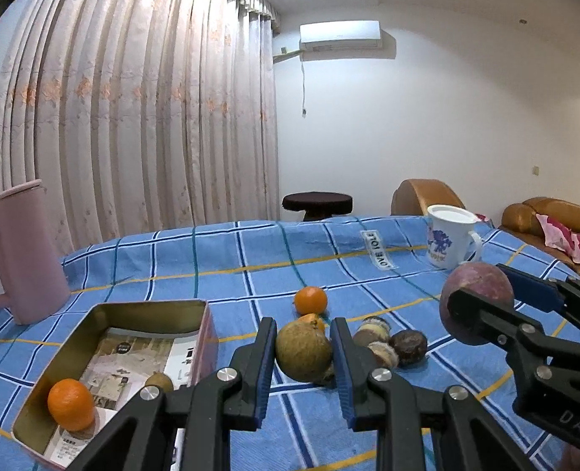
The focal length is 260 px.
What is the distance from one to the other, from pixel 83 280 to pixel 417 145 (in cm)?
270.7

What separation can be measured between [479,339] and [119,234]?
1348mm

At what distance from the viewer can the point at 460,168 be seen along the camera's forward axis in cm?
216.9

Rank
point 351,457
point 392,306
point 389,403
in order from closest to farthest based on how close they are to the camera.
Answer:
point 389,403 → point 351,457 → point 392,306

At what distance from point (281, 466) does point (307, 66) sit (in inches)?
116.14

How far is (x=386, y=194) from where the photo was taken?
250.8 cm

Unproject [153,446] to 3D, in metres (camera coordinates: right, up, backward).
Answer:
(-0.036, -0.053, -0.043)

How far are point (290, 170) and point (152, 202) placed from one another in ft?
5.660

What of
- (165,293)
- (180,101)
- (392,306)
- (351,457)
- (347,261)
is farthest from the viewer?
(180,101)

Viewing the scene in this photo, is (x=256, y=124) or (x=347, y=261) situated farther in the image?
(x=256, y=124)

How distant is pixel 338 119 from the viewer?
2430mm

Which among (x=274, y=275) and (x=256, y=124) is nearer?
(x=274, y=275)

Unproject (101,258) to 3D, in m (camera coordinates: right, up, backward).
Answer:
(-0.351, -0.034, -0.386)

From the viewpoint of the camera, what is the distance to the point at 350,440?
13.3 cm

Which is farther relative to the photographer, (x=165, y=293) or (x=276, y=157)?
(x=276, y=157)

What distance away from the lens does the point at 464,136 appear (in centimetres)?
205.3

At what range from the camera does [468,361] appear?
0.183m

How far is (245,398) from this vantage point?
66 millimetres

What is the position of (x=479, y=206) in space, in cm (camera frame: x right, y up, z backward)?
(198.3, 35.2, -218.8)

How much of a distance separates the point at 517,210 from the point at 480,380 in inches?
102.34

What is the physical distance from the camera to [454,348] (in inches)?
8.11

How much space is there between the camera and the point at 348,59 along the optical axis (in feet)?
7.119

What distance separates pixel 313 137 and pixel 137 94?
1.885m
